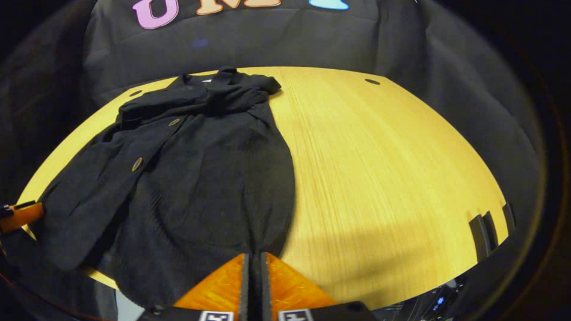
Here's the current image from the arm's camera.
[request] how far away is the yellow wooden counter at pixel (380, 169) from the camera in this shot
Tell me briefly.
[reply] The yellow wooden counter at pixel (380, 169) sits about 9.8 inches away.
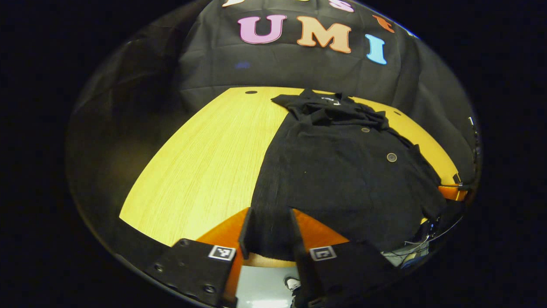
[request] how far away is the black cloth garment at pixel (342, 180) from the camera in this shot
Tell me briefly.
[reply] The black cloth garment at pixel (342, 180) sits about 6.4 inches away.
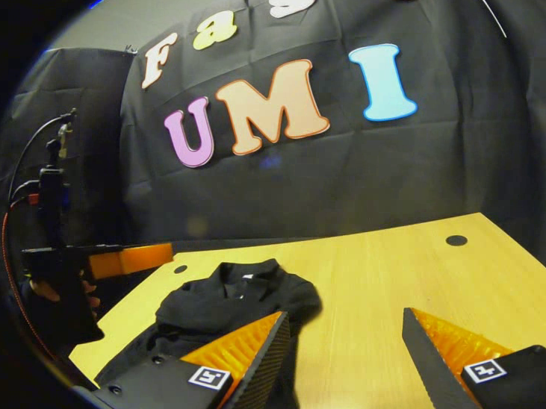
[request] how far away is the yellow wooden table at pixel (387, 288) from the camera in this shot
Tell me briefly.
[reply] The yellow wooden table at pixel (387, 288) sits about 15.8 inches away.
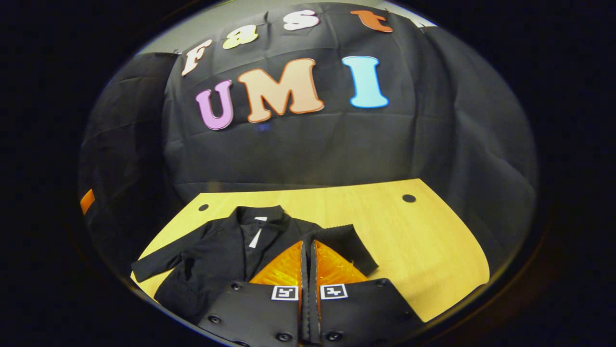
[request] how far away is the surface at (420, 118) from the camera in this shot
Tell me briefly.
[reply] The surface at (420, 118) sits about 19.9 inches away.
